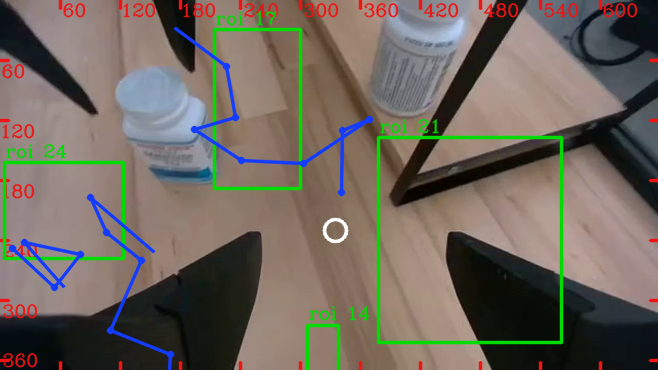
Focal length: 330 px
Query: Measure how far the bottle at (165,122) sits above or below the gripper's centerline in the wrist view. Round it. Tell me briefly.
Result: Moving 0.02 metres up aligns it.
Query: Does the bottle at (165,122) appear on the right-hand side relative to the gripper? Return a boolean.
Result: false
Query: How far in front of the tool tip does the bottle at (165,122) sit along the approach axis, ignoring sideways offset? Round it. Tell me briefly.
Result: Around 0.11 metres to go.
